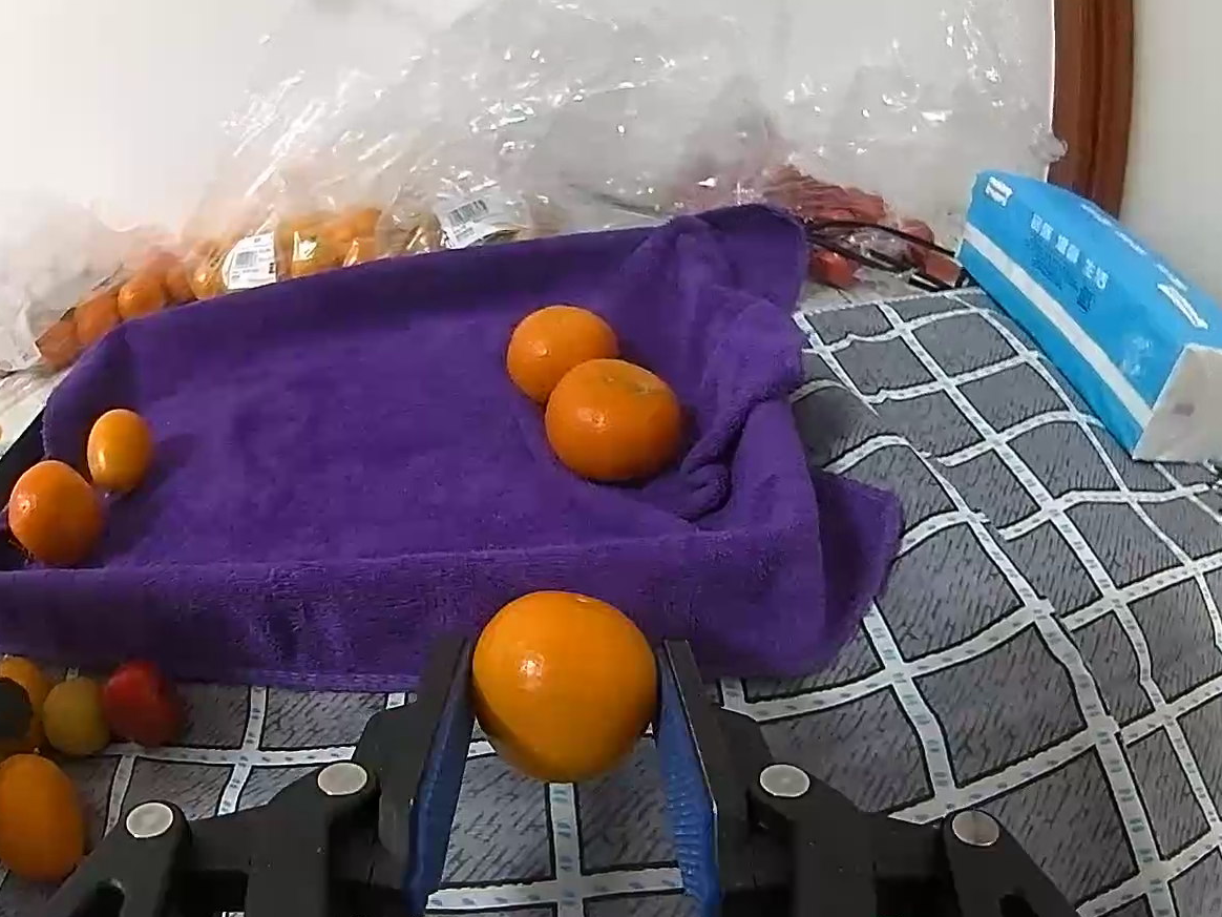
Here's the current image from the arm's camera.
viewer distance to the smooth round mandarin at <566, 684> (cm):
10
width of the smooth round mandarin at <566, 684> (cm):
3
